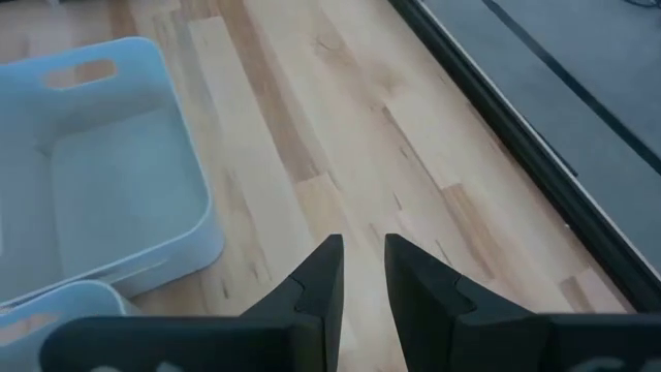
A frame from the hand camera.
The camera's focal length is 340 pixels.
Q1. How much deeper does pixel (591, 164) sit in the image than pixel (490, 194)? Use a full sentence.
A1. The distance from the camera to pixel (591, 164) minus the distance to pixel (490, 194) comes out to 112.9 cm.

Q2. How much deeper does pixel (442, 79) sit in the image than pixel (81, 240)? Use a full sentence.
A2. The distance from the camera to pixel (442, 79) minus the distance to pixel (81, 240) comes out to 12.2 cm.

Q3. How much deeper does pixel (429, 136) sit in the image than pixel (159, 254)? Use a full sentence.
A3. The distance from the camera to pixel (429, 136) minus the distance to pixel (159, 254) comes out to 14.9 cm.

Q4. How far away from the viewer does pixel (358, 146) sit? Tell me briefly.
A4. Along the camera's viewing axis, pixel (358, 146) is 34.4 cm out.

Q5. How far does pixel (591, 164) sit from pixel (159, 254)? Tell me briefly.
A5. The distance from pixel (159, 254) to pixel (591, 164) is 177.1 cm.

Q6. dist pixel (358, 146) to pixel (490, 194)? Tell me briefly.
A6. The 3D distance between pixel (358, 146) and pixel (490, 194) comes to 13.7 cm.

Q7. Please estimate how far pixel (81, 240) lies from pixel (429, 136). Tell me briefly.
A7. Straight-line distance, pixel (81, 240) to pixel (429, 136): 33.7 cm.

